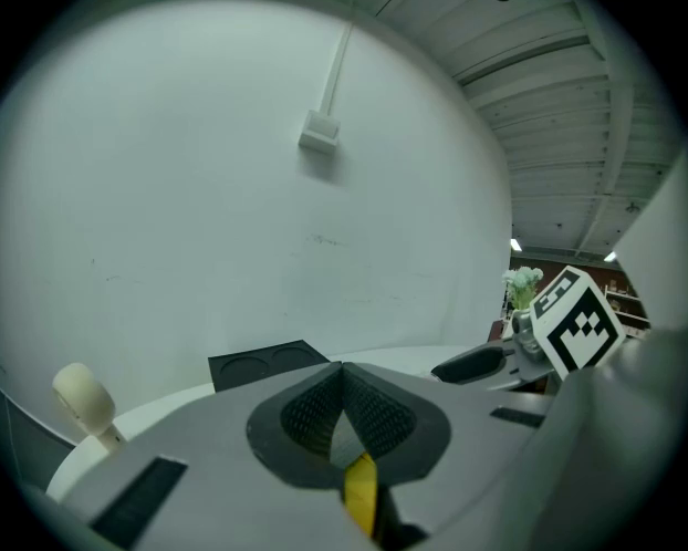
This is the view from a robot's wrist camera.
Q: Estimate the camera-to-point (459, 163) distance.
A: 697 millimeters
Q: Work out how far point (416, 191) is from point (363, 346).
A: 574 millimeters
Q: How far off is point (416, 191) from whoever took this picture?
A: 549 millimeters
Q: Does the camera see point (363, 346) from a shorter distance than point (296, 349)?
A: nope
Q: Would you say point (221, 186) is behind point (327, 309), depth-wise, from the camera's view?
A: nope
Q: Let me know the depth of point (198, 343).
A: 290 millimeters
